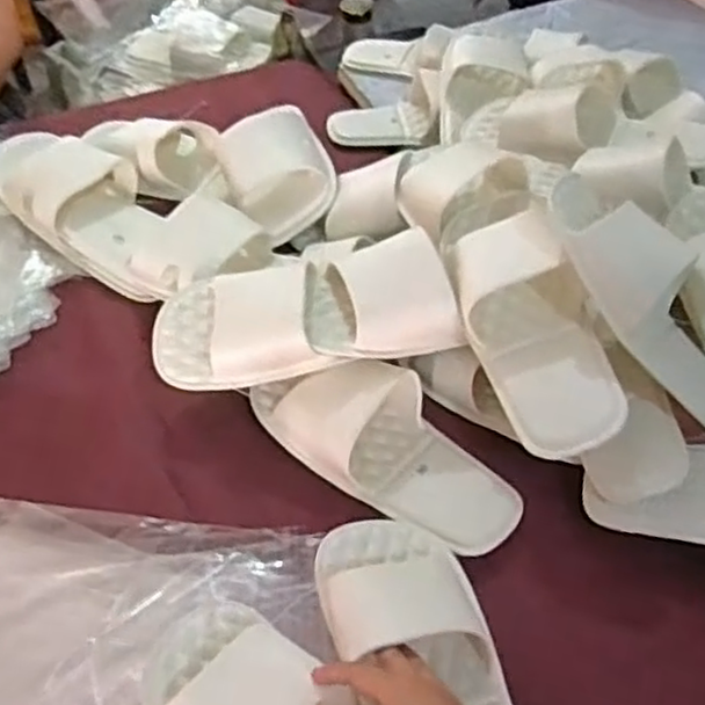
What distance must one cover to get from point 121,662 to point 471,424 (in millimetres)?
342

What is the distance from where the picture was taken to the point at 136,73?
123.2cm

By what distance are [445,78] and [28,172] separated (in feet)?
1.521

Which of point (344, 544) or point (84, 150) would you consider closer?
point (344, 544)

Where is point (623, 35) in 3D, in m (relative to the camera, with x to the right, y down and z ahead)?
(0.362, -0.415, 1.118)

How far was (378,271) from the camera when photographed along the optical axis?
69.5 cm

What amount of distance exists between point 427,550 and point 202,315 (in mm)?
283

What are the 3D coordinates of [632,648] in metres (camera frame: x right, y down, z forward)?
(0.213, 0.225, 0.581)

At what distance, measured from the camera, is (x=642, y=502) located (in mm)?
610

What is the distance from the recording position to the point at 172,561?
63.7 centimetres

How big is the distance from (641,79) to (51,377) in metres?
0.736

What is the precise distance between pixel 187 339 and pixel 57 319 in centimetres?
17.1

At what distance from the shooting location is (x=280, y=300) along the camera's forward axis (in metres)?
0.698

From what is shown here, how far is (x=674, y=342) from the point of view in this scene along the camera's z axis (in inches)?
26.43

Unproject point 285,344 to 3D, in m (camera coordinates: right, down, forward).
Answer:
(-0.055, -0.004, 0.682)

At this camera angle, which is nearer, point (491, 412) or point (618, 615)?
point (618, 615)

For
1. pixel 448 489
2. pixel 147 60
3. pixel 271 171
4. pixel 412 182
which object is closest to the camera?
pixel 448 489

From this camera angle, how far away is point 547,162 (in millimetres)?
814

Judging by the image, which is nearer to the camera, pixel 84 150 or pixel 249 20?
pixel 84 150

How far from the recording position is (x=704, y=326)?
0.661 metres

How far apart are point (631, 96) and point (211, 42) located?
56.7 cm

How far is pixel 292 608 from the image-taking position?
60.3cm

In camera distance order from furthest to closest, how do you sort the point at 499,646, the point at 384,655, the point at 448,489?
the point at 448,489 > the point at 499,646 > the point at 384,655
